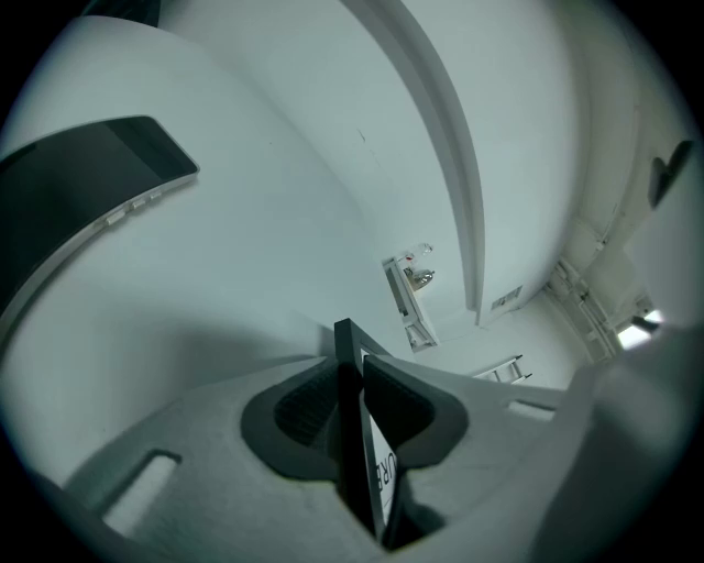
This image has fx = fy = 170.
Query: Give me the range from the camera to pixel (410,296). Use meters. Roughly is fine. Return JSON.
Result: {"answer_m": 1.1}
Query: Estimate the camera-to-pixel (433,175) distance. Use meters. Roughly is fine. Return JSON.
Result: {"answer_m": 0.9}
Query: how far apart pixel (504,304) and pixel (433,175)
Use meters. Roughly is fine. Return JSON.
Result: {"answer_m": 2.6}
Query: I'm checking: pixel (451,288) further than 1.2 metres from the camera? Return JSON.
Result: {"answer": true}
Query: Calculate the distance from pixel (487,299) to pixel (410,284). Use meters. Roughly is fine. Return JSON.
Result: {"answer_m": 1.4}
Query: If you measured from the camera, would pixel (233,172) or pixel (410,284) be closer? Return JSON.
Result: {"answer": "pixel (233,172)"}
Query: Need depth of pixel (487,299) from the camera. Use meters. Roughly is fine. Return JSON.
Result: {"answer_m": 1.9}
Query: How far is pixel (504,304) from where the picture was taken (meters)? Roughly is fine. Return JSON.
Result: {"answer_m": 2.1}
